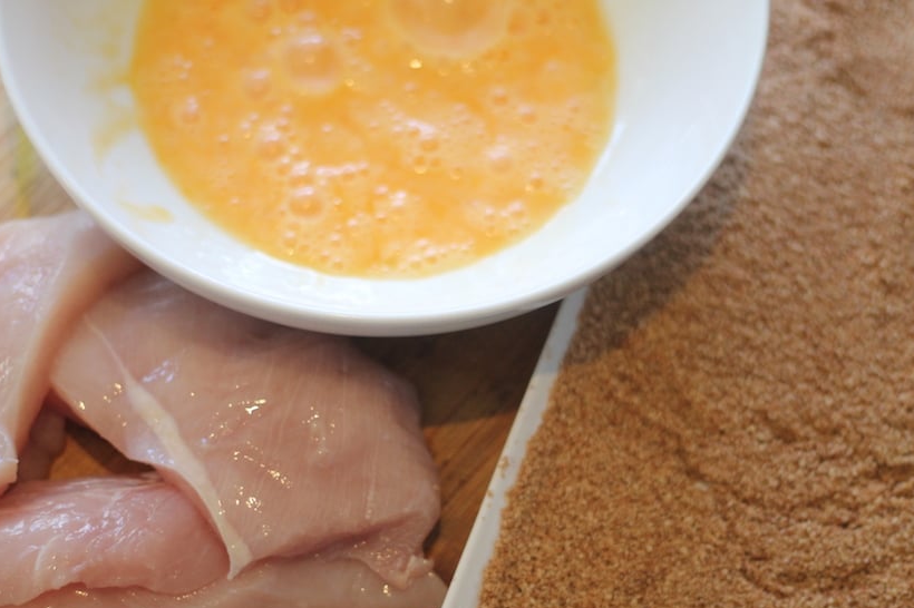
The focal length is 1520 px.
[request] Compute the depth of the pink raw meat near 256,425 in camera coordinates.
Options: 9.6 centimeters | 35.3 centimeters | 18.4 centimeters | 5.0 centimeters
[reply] 35.3 centimeters
